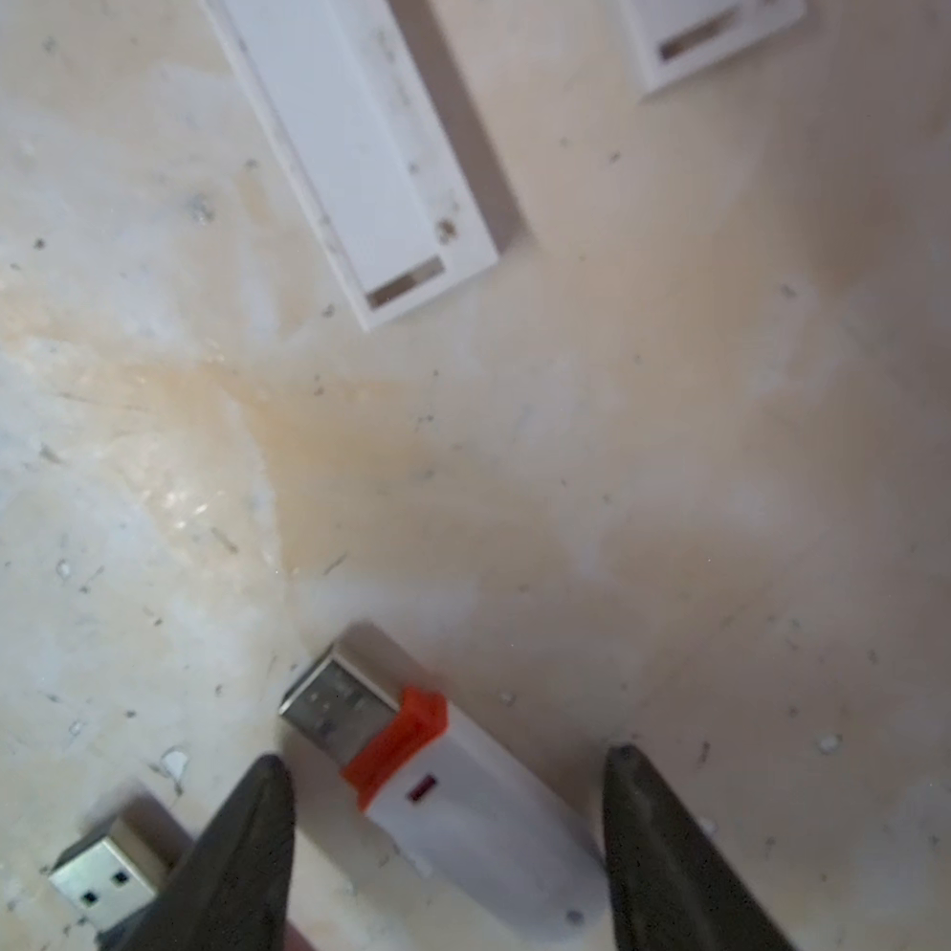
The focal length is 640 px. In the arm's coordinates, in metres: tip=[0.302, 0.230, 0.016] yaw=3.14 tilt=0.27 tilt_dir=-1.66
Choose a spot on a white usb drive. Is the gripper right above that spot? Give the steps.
White usb drive: pixel (469, 807)
Spot straight below the gripper: (448, 786)
Offset right in the image ~ 0.002 m
Offset up in the image ~ -0.001 m
Image right, in the arm's axes = (cos(yaw), sin(yaw)) = (cos(3.14), sin(3.14)) = (-1.000, 0.002)
Image up, in the arm's axes = (-sin(yaw), cos(yaw)) = (-0.002, -1.000)
Move = offset right * image right + offset up * image up = 0.002 * (-1.000, 0.002) + (-0.001) * (-0.002, -1.000) = (-0.002, 0.001) m
Goal = tip + move = (0.302, 0.230) + (-0.002, 0.001) = (0.300, 0.231) m
Distance to move = sqrt((-0.002)**2 + 0.001**2) = 0.002 m
Lined up (within 0.02 m)? 0.002 < 0.02, so yes
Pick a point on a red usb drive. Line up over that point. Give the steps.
Red usb drive: pixel (105, 872)
Spot straight below the gripper: (448, 786)
Offset right in the image ~ -0.051 m
Offset up in the image ~ -0.012 m
Image right, in the arm's axes = (cos(yaw), sin(yaw)) = (cos(3.14), sin(3.14)) = (-1.000, 0.002)
Image up, in the arm's axes = (-sin(yaw), cos(yaw)) = (-0.002, -1.000)
Move = offset right * image right + offset up * image up = -0.051 * (-1.000, 0.002) + (-0.012) * (-0.002, -1.000) = (0.051, 0.012) m
Goal = tip + move = (0.302, 0.230) + (0.051, 0.012) = (0.353, 0.242) m
Distance to move = sqrt(0.051**2 + 0.012**2) = 0.052 m
Lined up before moving (within 0.02 m)? 0.052 >= 0.02, so no
